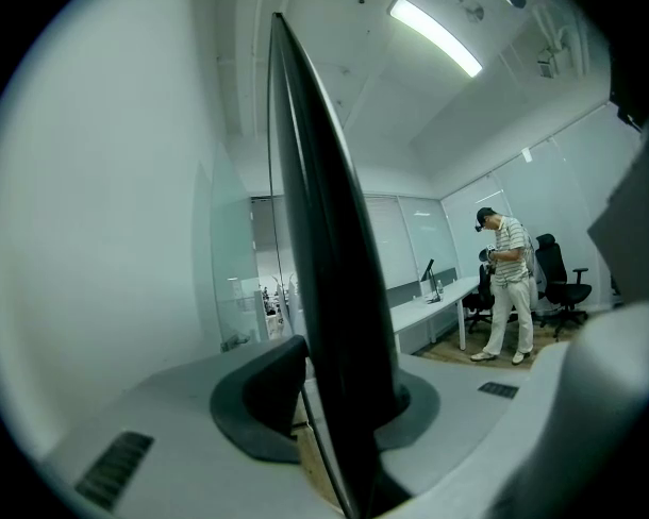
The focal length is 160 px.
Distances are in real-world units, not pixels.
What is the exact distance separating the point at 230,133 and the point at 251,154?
473 mm

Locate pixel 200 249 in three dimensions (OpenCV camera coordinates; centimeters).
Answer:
(-72.7, -6.0, 80.5)

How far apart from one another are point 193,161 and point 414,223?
2612 millimetres

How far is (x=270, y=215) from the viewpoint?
5.761ft

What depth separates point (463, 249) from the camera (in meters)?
2.31

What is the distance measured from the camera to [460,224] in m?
2.29

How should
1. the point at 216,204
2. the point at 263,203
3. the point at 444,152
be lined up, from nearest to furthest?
the point at 216,204 → the point at 263,203 → the point at 444,152

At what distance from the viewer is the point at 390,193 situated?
215.0cm

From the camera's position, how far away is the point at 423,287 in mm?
2038

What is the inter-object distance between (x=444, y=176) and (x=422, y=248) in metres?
1.48

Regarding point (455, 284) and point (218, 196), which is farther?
point (455, 284)

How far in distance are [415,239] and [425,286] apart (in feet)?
2.26

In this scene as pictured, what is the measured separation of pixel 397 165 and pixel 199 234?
2.85m

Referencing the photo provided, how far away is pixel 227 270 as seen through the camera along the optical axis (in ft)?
2.89

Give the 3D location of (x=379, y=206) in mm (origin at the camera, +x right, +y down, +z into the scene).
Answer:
(748, -721, 2076)

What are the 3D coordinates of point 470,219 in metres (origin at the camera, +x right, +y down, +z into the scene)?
(2.448, -0.672, 2.105)

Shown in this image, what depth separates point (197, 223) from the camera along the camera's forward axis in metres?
0.79

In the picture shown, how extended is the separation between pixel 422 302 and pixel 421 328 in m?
0.56

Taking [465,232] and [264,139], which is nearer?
[264,139]

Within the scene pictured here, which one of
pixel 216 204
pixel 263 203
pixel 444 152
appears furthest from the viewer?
pixel 444 152

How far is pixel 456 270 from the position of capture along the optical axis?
235.4 centimetres

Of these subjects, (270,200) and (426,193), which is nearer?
(270,200)

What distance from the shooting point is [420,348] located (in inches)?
74.67
